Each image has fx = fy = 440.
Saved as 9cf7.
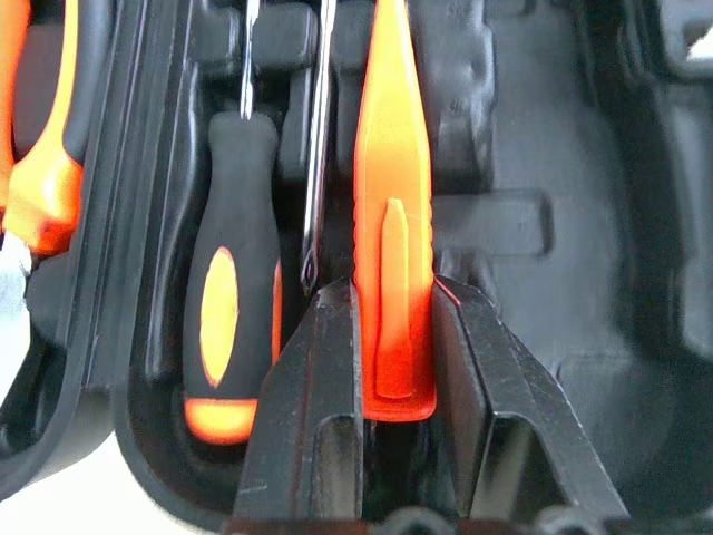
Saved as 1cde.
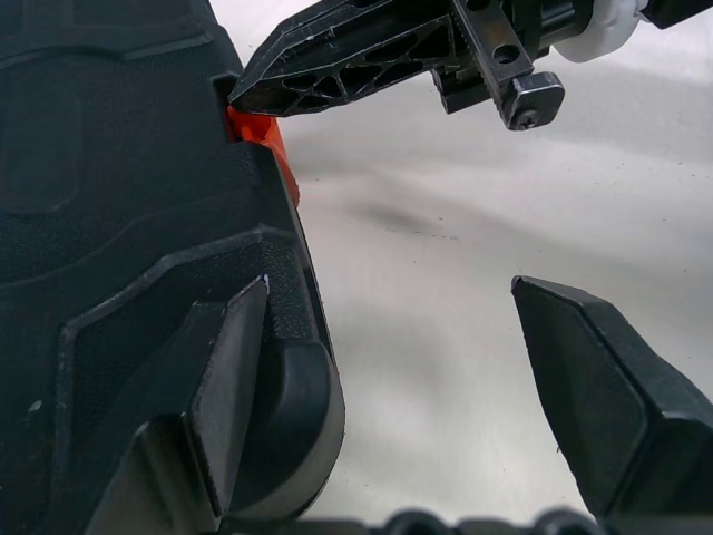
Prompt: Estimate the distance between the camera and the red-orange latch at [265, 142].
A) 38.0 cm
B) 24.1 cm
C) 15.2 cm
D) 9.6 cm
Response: C) 15.2 cm

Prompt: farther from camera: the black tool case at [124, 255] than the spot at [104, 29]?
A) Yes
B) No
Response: B) No

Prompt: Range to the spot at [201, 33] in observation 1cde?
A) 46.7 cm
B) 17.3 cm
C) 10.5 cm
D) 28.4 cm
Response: B) 17.3 cm

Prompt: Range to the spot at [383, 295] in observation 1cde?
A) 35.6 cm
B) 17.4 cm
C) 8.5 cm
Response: B) 17.4 cm

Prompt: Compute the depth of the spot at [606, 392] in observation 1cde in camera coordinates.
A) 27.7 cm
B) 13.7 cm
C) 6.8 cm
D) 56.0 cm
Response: C) 6.8 cm

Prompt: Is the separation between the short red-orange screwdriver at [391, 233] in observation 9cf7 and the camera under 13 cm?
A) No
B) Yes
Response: B) Yes

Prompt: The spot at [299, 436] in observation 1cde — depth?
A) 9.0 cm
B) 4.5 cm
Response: A) 9.0 cm

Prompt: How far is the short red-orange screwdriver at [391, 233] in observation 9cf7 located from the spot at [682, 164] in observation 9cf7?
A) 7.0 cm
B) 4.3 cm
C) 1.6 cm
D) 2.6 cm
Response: A) 7.0 cm

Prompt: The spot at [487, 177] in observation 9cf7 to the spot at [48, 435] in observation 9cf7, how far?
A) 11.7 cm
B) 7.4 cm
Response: A) 11.7 cm

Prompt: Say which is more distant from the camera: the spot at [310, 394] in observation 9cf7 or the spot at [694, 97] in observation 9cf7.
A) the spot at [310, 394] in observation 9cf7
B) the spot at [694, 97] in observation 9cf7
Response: B) the spot at [694, 97] in observation 9cf7

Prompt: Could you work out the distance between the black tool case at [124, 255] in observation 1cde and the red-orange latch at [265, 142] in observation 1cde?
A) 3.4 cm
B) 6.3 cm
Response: B) 6.3 cm

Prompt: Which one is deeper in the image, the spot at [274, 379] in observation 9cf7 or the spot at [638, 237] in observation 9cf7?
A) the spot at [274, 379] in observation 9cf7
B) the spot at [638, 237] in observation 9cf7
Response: B) the spot at [638, 237] in observation 9cf7

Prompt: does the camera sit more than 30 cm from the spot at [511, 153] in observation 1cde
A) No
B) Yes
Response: A) No

